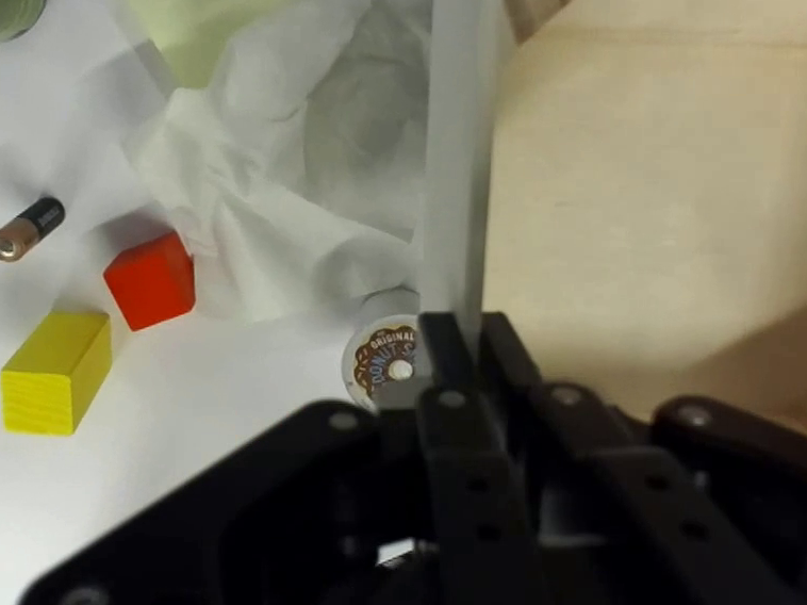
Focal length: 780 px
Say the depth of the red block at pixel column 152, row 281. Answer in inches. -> I'd say 12.6 inches.
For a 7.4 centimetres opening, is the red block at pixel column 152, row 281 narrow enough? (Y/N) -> Y
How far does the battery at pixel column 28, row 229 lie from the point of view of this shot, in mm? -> That's 303 millimetres.
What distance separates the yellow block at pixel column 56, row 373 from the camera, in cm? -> Maybe 30.2 centimetres.
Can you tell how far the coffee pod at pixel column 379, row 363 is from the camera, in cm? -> 31.6 centimetres.
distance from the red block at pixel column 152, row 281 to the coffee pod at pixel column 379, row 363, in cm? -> It's about 9.8 centimetres.
